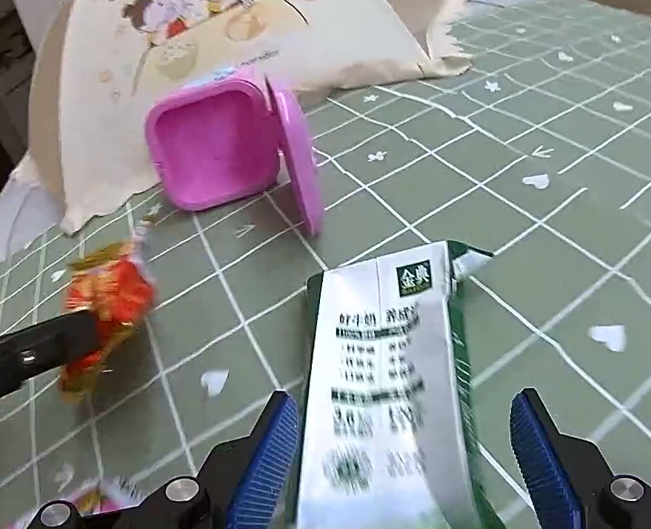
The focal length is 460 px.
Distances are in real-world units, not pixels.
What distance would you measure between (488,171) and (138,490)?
250 millimetres

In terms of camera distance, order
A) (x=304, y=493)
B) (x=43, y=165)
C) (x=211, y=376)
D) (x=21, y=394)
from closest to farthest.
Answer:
(x=304, y=493)
(x=211, y=376)
(x=21, y=394)
(x=43, y=165)

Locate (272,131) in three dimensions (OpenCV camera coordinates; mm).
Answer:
(-36, -84, 284)

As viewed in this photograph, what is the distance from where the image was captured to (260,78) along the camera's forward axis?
27.4 cm

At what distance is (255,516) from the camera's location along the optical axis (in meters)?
0.08

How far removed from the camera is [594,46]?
370mm

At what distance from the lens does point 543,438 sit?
0.283 feet

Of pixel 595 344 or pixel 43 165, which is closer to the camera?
pixel 595 344

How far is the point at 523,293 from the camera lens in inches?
7.33

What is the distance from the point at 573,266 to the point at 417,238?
0.262ft

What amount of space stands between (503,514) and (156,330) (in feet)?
0.64

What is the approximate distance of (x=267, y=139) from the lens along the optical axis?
29.0 cm

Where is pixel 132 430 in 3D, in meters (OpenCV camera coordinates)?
(-0.095, 0.077, 0.196)

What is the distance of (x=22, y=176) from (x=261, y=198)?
54.5 centimetres

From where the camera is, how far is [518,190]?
0.24m

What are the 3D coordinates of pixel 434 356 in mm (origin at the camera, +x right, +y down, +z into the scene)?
(41, 35, 168)

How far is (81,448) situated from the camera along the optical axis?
198 mm

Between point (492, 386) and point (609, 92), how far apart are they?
0.28 meters

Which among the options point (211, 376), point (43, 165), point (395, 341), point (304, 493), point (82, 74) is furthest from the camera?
point (43, 165)

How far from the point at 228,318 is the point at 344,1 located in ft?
1.00

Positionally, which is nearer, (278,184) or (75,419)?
(75,419)

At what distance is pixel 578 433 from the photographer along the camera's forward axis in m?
0.14

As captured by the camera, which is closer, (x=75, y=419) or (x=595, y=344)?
(x=595, y=344)
